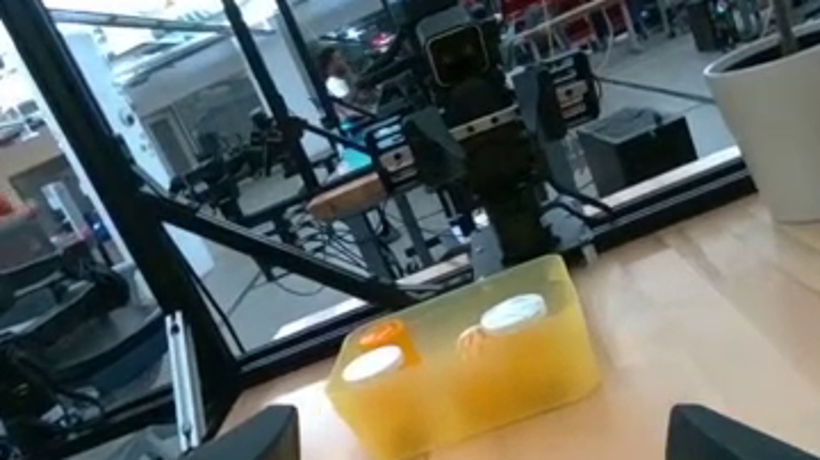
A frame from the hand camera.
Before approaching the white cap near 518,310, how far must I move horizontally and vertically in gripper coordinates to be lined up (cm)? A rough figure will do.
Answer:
5 cm right and 12 cm down.
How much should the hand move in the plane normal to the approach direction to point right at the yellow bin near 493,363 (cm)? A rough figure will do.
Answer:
3 cm right and 15 cm down.
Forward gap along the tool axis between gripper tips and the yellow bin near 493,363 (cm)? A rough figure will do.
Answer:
About 35 cm.
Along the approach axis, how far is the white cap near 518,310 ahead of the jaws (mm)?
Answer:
About 380 mm.
